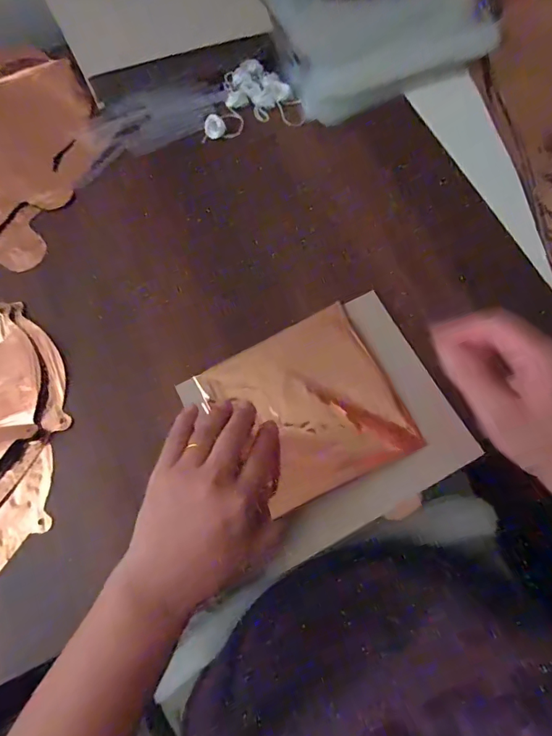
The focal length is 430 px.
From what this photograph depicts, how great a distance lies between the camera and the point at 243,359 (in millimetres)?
361

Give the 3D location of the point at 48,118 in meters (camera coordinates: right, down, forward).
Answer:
(-0.229, -0.252, 0.430)

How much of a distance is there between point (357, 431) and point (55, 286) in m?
0.290

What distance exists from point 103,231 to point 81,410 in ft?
0.558

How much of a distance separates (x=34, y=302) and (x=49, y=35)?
12.04 inches

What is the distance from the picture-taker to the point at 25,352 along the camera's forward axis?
1.165ft

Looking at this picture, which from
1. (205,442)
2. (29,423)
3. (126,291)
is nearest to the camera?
(205,442)

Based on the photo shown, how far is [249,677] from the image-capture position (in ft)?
0.817

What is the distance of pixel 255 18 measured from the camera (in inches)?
17.68

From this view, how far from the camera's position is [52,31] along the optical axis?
0.451 metres

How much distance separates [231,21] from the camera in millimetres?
450

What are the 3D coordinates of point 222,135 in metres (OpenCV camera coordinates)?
(-0.055, -0.238, 0.437)

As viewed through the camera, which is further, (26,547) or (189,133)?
(189,133)

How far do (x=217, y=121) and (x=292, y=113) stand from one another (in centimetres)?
8.0

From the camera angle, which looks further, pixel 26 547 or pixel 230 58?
pixel 230 58

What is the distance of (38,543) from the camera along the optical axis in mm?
310

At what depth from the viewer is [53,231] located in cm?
39.9

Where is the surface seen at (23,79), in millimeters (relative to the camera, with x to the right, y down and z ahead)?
(-260, -298, 441)

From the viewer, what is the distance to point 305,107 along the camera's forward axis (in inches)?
17.65

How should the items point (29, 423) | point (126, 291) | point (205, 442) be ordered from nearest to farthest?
point (205, 442) → point (29, 423) → point (126, 291)

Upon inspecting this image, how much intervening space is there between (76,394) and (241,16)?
1.392 ft

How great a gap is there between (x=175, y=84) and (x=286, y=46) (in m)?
0.123
